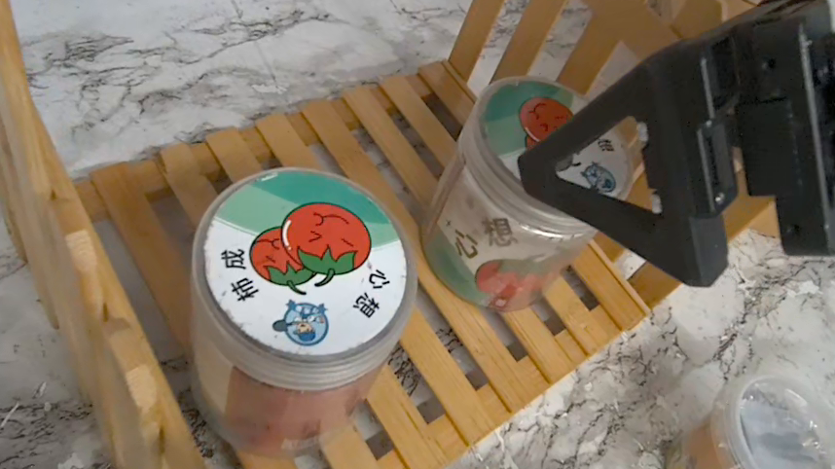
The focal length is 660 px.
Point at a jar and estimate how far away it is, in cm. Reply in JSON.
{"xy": [300, 251], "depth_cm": 24.0}
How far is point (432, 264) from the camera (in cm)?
35.7
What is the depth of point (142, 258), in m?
0.32
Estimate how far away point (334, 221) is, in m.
0.25
